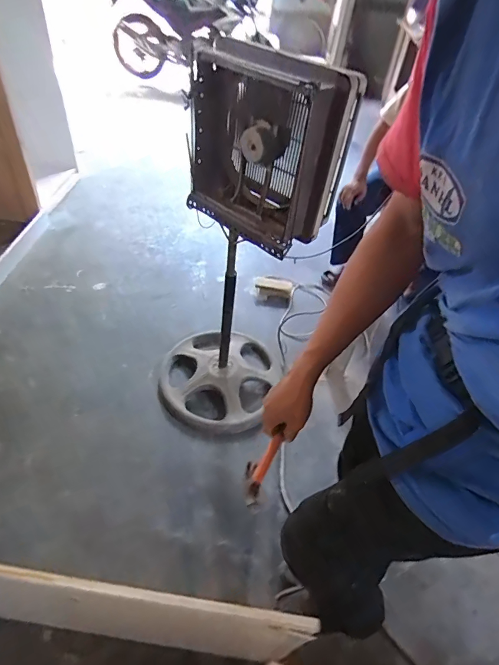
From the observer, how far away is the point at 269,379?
5.068ft

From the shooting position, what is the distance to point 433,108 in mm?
290

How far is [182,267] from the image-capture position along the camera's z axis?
201.2 cm

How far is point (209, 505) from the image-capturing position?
1222mm

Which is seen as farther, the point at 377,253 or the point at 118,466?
the point at 118,466

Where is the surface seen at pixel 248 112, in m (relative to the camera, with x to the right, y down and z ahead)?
(-0.004, -0.605, 1.080)

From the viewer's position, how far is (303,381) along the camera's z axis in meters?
0.567

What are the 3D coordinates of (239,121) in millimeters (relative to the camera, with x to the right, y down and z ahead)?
(-28, -581, 1081)

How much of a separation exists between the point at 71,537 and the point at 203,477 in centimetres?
41.2

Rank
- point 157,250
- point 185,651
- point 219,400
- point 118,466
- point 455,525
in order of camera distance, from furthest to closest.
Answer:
point 157,250, point 219,400, point 118,466, point 185,651, point 455,525

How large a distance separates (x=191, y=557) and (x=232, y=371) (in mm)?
637

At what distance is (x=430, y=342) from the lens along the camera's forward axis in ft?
1.432

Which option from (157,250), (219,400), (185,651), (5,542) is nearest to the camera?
(185,651)

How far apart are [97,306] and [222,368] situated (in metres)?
0.702

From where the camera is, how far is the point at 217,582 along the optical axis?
3.526 ft

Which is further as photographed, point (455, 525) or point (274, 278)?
point (274, 278)

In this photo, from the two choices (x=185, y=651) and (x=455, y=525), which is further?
(x=185, y=651)

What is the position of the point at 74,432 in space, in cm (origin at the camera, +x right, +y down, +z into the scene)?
(-62.5, 35.7, 140.2)

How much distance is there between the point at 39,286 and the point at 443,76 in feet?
6.210

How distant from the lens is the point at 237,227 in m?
1.056

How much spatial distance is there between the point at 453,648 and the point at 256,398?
2.932ft

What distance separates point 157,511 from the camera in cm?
119.7

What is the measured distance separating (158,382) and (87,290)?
656 mm
